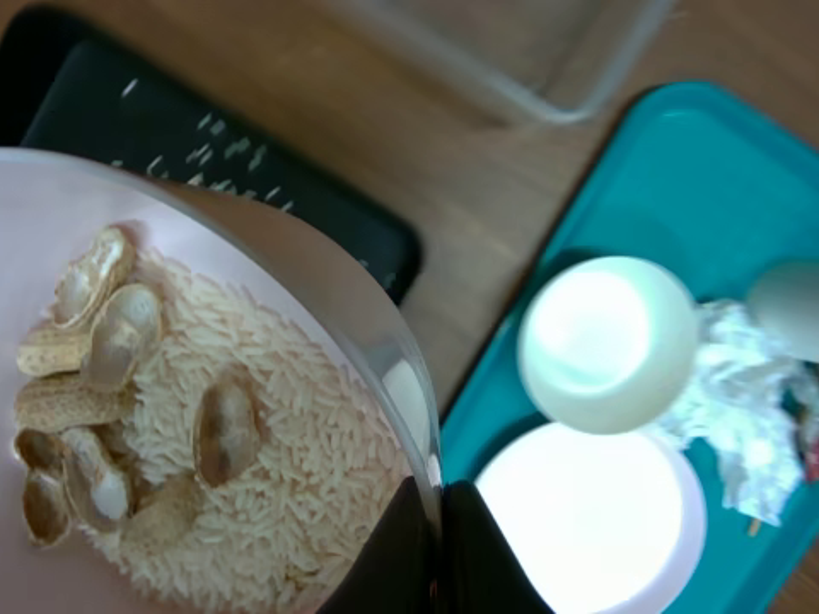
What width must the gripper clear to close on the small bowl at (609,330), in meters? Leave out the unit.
0.117
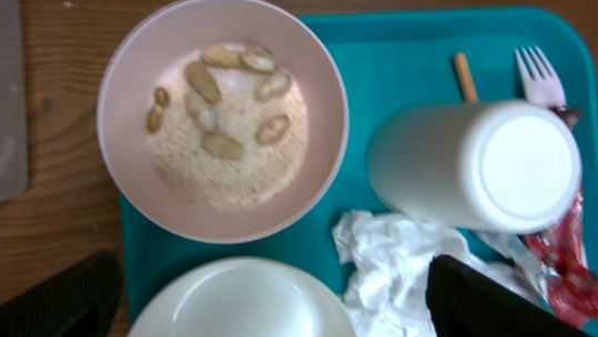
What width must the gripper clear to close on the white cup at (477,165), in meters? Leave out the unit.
0.056
